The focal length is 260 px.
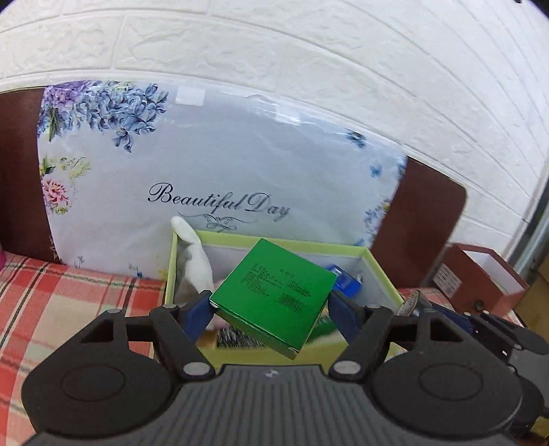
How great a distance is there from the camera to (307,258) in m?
0.357

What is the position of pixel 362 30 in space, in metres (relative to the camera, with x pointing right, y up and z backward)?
(0.115, 0.252, -0.228)

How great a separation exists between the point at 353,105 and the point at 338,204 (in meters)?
0.135

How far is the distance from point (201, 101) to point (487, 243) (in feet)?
2.562

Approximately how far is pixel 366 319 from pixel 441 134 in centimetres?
38.6

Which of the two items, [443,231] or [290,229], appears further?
[443,231]

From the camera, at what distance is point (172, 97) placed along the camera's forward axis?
0.731ft

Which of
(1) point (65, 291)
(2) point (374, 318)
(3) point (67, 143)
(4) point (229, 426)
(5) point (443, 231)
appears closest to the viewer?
(4) point (229, 426)

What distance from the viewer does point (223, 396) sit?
2.00 inches

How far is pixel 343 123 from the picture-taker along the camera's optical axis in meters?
0.294

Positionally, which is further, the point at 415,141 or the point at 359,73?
the point at 415,141

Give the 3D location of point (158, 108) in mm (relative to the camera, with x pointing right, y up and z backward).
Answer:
(-117, 128, -224)

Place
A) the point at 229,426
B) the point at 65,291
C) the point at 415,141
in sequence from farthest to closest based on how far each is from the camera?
the point at 415,141 > the point at 65,291 > the point at 229,426

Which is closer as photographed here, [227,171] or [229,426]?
[229,426]

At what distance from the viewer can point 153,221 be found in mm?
291

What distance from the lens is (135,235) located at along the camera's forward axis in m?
0.296

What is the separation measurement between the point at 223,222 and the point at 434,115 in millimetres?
358

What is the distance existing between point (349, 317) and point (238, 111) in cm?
22.6

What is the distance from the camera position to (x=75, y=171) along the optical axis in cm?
22.9

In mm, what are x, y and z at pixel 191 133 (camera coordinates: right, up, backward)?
(-84, 104, -247)

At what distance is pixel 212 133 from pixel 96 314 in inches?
10.05

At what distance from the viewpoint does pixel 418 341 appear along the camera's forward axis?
0.216 feet

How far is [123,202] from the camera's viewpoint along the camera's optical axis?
10.54 inches
